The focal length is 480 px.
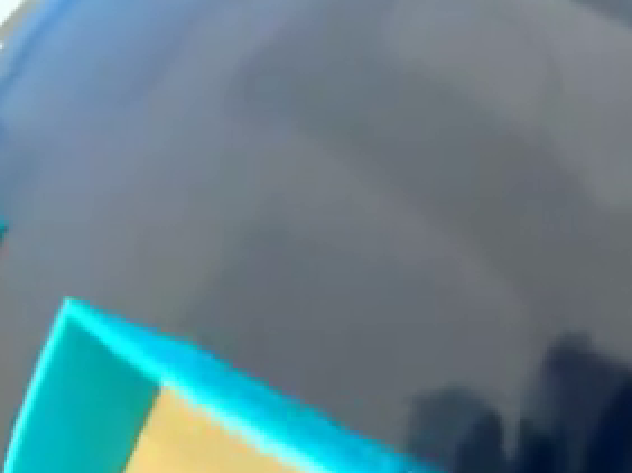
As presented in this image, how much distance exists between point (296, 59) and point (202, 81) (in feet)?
0.398

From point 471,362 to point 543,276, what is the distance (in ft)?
0.286

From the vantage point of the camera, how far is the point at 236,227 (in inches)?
17.31

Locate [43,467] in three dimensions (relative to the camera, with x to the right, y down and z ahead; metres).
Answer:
(-0.213, 0.158, 0.285)

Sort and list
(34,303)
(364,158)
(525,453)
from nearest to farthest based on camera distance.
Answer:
(525,453) < (364,158) < (34,303)

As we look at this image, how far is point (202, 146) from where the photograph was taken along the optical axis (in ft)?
1.645

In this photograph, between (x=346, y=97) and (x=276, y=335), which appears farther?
(x=346, y=97)

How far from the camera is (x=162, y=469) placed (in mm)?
362

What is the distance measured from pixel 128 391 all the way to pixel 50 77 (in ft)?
2.184

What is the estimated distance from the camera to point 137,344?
274 millimetres

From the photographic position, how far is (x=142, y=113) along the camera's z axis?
22.46 inches

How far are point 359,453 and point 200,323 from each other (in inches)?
7.94

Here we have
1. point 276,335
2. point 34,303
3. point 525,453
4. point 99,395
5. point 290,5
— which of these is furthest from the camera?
point 290,5

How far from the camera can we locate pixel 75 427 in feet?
1.012

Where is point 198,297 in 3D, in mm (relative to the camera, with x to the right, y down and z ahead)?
(-108, 52, 423)

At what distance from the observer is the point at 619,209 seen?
0.333m

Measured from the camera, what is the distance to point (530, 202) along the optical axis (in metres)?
0.359

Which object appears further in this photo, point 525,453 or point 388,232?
point 388,232

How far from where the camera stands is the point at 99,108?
61.7 cm

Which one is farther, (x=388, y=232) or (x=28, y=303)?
(x=28, y=303)

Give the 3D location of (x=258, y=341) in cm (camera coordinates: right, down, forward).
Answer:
(-4.8, 8.6, 38.4)

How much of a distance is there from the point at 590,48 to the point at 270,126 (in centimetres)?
34.1

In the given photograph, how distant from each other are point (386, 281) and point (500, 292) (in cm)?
9.0
